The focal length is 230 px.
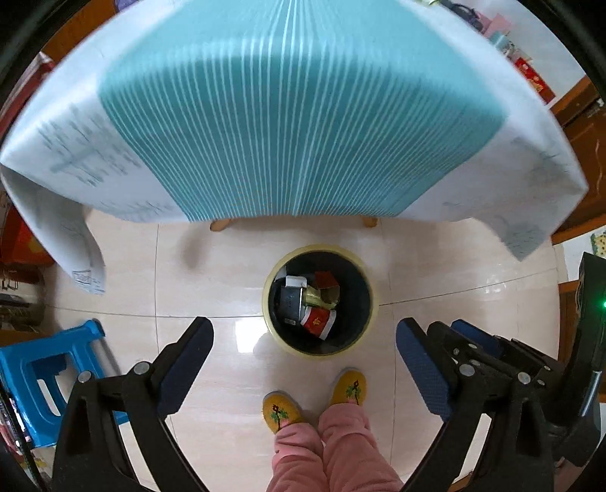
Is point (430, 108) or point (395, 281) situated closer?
point (430, 108)

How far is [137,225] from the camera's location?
2.272 ft

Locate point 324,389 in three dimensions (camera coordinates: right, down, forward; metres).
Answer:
(0.071, 0.419, 0.650)

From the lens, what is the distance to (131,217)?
0.20 meters

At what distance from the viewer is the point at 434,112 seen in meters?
0.09

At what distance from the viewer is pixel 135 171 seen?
0.13 metres

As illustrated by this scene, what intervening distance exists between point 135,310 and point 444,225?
1192mm

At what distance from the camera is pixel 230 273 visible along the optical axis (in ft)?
2.28

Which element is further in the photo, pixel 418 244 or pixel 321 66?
pixel 418 244

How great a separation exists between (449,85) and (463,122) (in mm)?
27

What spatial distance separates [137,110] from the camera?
0.08 meters

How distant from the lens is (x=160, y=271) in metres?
0.67

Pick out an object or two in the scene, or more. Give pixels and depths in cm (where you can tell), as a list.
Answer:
- cloth-covered bench (295, 114): 10.2 cm
- round yellow-rimmed black waste bin (320, 299): 57.3 cm
- blue plastic stool (38, 375)

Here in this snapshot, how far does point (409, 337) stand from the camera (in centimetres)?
9.2

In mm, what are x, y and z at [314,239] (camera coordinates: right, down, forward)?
(39, -54, 743)

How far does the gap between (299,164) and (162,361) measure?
0.454ft

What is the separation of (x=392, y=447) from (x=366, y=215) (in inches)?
35.58
